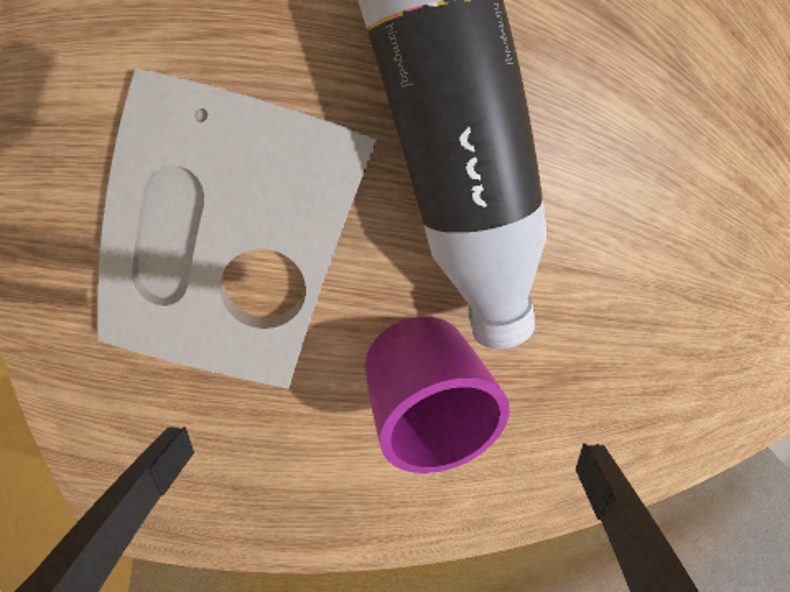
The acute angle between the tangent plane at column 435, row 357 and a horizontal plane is 88°.
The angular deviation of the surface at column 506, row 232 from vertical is 85°.
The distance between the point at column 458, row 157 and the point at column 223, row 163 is 8.7 centimeters.
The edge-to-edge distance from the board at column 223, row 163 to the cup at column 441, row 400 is 3.5 centimeters.
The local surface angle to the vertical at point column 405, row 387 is 0°.
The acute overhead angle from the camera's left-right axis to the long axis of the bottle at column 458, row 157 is 73°.
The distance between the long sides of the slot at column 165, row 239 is 2.7 centimeters.
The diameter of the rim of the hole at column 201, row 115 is 0.5 centimeters.
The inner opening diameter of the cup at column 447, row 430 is 5.1 centimeters.
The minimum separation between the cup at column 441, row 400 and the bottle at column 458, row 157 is 0.5 centimeters.
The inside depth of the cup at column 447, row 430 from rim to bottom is 4.7 centimeters.
